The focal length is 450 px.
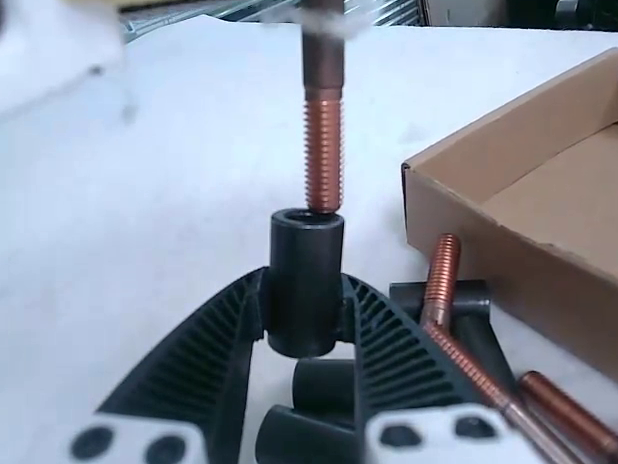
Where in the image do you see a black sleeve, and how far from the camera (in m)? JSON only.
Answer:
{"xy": [305, 277], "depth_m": 0.118}

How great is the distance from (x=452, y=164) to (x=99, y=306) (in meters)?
0.182

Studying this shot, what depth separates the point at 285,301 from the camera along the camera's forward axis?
12.1 cm

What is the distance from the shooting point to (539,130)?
209 millimetres

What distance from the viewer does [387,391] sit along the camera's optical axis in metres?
0.087

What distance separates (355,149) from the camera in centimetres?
32.3

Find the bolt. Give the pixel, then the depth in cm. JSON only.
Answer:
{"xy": [324, 159], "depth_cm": 12.1}

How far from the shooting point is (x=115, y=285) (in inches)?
9.48

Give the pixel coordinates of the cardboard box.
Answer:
(491, 222)

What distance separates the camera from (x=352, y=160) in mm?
308

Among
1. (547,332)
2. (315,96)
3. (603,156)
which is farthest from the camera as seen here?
(603,156)

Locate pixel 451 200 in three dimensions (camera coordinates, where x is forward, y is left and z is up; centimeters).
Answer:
(16.3, -5.2, 1.1)

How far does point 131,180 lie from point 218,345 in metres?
0.282

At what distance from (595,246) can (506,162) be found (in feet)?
0.169

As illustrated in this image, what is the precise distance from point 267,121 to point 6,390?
11.10 inches

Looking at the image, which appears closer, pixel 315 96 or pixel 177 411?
pixel 177 411

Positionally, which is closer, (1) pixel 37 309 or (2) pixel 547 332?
(2) pixel 547 332

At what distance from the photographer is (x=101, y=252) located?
27.1 centimetres

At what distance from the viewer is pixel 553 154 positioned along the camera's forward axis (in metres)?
0.220

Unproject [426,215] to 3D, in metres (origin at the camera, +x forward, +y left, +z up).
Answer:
(0.182, -0.048, 0.007)
